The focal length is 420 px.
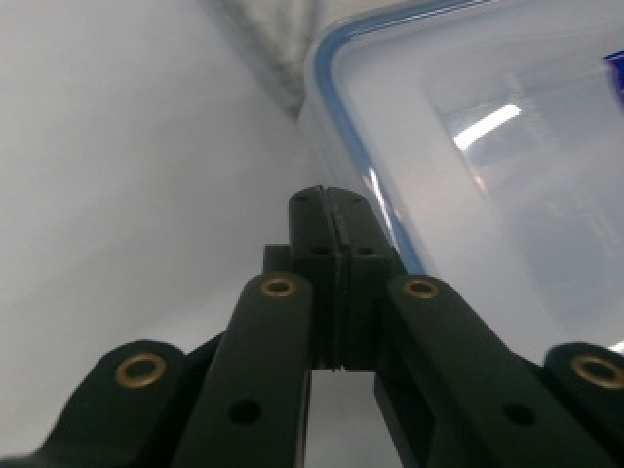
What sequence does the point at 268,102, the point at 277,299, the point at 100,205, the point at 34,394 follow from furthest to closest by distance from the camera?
1. the point at 268,102
2. the point at 100,205
3. the point at 34,394
4. the point at 277,299

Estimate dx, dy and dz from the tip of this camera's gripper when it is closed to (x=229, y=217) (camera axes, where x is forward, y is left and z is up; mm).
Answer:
(54, 33, 2)

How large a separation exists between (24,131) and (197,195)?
3.04 inches

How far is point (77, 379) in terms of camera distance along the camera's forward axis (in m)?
0.14

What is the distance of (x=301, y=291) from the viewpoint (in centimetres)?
7.8

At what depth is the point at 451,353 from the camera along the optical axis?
6.3cm

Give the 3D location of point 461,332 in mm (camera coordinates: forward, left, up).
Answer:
(67, -23, -16)

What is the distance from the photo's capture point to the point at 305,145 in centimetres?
17.8

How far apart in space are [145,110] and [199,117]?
2.3 centimetres

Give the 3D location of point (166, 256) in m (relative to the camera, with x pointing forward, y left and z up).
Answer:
(0.154, 0.054, -0.008)

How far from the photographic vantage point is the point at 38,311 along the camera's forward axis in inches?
5.60

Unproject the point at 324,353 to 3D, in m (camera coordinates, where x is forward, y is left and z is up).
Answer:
(0.089, -0.003, -0.025)

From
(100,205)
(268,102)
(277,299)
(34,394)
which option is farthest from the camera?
(268,102)

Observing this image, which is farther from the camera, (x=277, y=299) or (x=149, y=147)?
(x=149, y=147)

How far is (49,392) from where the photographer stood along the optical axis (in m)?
0.13

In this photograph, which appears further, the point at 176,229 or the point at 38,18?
the point at 38,18

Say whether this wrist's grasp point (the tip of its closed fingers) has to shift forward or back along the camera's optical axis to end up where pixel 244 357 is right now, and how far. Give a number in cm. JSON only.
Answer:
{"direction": "back", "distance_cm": 4.6}

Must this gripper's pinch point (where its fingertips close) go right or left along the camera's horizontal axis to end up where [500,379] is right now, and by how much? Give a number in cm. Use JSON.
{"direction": "right", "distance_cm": 2.5}

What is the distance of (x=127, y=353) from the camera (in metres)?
0.06

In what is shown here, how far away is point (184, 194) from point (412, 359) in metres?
0.12

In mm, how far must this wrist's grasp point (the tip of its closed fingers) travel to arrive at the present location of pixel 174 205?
76

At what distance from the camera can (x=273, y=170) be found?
17.1cm

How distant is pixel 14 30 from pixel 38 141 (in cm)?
6.1

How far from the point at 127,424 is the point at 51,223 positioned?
13.0 centimetres

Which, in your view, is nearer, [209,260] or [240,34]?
[209,260]

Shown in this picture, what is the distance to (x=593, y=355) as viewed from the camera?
0.07 meters

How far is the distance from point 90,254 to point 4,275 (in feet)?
0.10
